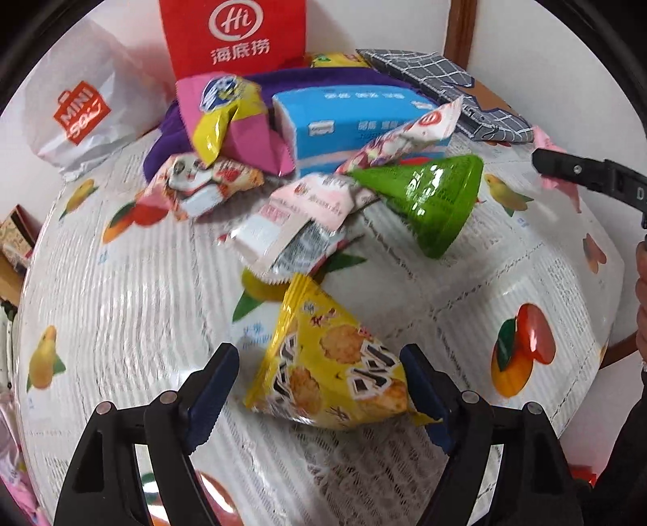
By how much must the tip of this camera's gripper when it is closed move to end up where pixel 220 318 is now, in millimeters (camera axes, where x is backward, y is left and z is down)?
(-2, 55, -14)

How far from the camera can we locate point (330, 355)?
0.086 meters

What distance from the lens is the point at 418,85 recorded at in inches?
11.03

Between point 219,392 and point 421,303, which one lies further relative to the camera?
point 421,303

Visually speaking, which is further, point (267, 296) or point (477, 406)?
point (267, 296)

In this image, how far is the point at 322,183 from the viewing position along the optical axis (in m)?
0.157

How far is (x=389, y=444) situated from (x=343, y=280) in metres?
0.096

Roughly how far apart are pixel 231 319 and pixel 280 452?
7.6 centimetres

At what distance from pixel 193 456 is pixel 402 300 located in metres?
0.148

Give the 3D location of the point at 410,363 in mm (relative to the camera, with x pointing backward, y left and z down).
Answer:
(-91, -36, 33)

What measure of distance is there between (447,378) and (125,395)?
17.1 centimetres

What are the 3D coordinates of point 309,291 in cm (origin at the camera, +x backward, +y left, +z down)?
(-11.3, 0.4, 0.5)

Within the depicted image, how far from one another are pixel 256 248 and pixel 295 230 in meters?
0.025

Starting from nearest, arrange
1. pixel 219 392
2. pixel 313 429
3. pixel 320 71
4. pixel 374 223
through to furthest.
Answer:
pixel 219 392 < pixel 313 429 < pixel 374 223 < pixel 320 71

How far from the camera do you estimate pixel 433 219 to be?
0.130m

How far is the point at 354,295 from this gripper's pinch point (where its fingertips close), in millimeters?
35

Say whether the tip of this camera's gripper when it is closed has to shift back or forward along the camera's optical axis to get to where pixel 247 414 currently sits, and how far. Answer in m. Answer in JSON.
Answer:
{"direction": "back", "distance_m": 0.021}

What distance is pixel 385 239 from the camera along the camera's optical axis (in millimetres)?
163

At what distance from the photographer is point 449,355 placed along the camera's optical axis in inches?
4.88

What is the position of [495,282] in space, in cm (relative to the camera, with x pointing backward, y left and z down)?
(-14.6, -12.6, 0.1)

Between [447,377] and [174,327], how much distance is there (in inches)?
5.64

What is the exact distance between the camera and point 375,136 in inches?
6.74

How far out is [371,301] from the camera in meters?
0.138

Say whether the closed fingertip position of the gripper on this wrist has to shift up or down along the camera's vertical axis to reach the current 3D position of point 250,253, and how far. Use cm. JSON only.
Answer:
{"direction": "up", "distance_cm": 5.0}

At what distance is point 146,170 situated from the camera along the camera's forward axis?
19.3 cm

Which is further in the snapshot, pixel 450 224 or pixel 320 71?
pixel 320 71

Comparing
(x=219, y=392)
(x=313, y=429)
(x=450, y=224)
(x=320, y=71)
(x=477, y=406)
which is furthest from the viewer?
(x=320, y=71)
